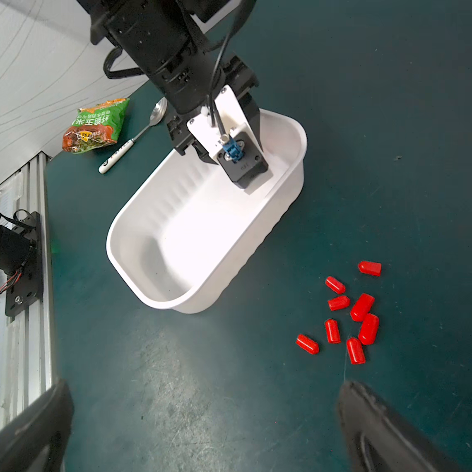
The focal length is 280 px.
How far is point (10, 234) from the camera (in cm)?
48.0
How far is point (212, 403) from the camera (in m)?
0.277
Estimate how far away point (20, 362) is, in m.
0.408
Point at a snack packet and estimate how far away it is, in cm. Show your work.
Pixel: (95, 130)
Edges: (63, 135), (123, 118)
Size in pixels = sqrt((123 - 63)^2 + (135 - 118)^2) = 62 px
True size: about 12.6 cm
Distance from the camera = focal length * true size / size in pixels = 280 * 12.6 / 62 = 56.9 cm
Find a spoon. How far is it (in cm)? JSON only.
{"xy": [111, 161], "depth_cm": 54.6}
